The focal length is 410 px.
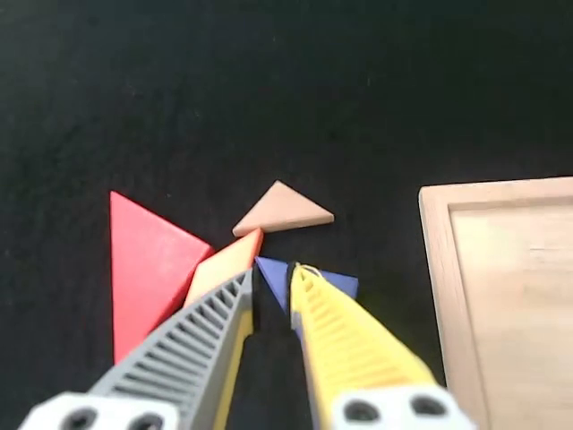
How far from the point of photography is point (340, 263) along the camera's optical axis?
184 millimetres

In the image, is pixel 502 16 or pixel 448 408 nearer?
pixel 448 408

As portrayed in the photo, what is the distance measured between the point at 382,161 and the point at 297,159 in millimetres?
43

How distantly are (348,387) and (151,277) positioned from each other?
13.3cm

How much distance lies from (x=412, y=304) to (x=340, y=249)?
38 mm

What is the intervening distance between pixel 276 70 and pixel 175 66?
6.7cm

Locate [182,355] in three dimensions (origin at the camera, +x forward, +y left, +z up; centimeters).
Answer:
(9.0, 2.1, -3.2)

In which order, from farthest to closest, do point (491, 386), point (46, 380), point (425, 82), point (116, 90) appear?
point (116, 90) → point (425, 82) → point (46, 380) → point (491, 386)

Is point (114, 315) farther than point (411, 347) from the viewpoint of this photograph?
Yes

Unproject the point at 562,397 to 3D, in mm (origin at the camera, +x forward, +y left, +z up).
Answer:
(146, -103, -68)

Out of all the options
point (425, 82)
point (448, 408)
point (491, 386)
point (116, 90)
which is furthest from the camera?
point (116, 90)

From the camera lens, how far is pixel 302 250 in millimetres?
190

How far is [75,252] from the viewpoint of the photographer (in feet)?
0.691

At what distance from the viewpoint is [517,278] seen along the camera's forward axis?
0.551ft

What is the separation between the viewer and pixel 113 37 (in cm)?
28.3

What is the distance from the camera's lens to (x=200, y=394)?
0.258 ft

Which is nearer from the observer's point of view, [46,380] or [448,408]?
[448,408]

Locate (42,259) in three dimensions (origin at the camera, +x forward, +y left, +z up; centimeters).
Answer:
(21.2, 12.1, -2.6)

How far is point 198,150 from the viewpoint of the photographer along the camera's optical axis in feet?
0.745

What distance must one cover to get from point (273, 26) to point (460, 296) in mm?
196

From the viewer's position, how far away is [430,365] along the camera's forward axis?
160 millimetres

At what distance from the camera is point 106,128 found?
9.66 inches

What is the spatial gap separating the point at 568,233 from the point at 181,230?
0.567ft
